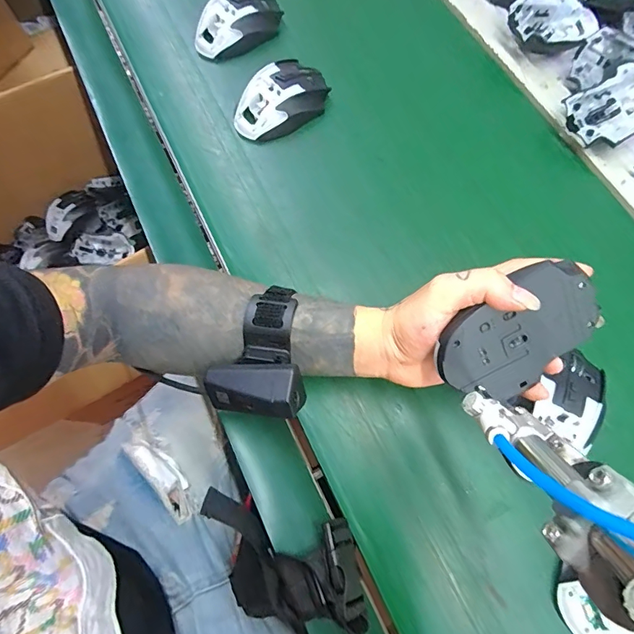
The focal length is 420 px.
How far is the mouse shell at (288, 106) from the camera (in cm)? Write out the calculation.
Endpoints: (237, 105), (325, 104)
True size ≈ 9.9 cm
Apparent size = √((325 − 237)² + (105 − 104)²) = 88 px
Distance from the camera = focal length × true size / apparent size = 420 × 9.9 / 88 = 47.2 cm
